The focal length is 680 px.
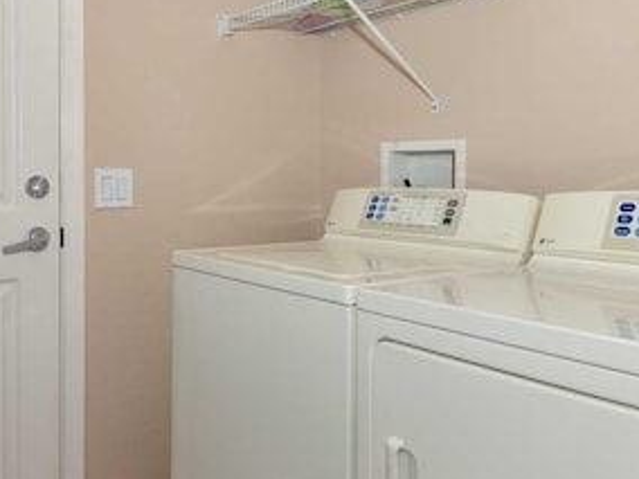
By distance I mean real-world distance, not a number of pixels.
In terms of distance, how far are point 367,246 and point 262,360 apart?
533mm

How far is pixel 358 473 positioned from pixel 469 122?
1.06 metres

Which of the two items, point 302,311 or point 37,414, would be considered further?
point 37,414

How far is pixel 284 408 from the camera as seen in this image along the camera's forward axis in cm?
142

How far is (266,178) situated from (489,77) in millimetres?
847

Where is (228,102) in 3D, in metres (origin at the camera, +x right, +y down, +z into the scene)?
(-0.31, -0.46, 2.24)

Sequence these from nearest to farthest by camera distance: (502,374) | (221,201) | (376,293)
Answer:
(502,374), (376,293), (221,201)

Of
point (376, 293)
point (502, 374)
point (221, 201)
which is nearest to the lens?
point (502, 374)

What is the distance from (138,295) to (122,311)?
0.22 ft

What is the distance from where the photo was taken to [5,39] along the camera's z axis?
179cm

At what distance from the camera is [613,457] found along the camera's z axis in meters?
0.90

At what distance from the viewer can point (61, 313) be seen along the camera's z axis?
1948mm

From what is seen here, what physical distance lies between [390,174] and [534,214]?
0.70m

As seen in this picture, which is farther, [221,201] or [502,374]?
[221,201]

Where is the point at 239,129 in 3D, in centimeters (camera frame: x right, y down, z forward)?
(-27, -38, 227)

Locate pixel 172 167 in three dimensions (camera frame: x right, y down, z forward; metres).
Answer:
(-0.47, -0.23, 2.13)

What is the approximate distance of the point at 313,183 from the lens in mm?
2491

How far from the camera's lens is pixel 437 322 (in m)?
1.10

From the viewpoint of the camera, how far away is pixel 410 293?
1194 millimetres

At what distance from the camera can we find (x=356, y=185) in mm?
2323

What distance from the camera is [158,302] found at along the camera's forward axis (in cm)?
213

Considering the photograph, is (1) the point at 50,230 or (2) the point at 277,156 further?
(2) the point at 277,156

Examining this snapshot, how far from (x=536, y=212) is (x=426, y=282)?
0.41 metres
